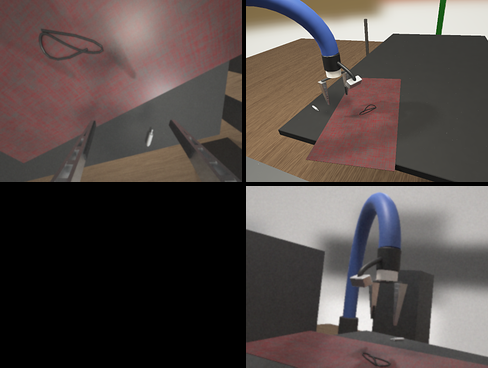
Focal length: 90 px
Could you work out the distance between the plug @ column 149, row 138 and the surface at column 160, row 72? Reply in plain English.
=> About 152 millimeters, straight-line.
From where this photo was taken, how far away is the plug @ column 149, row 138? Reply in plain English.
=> Close to 219 millimeters.
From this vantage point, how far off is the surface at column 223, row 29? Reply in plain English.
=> I'd say 134 millimeters.
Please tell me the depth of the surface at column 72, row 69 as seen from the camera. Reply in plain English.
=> The camera is 154 millimeters from the surface at column 72, row 69.
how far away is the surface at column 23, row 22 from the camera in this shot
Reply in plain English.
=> 126 millimeters from the camera.
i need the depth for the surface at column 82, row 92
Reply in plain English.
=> Looks like 173 millimeters.
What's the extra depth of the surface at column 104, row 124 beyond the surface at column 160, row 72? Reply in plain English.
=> The surface at column 104, row 124 is farther by 50 millimeters.
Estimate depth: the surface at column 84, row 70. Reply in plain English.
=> Its depth is about 155 millimeters.
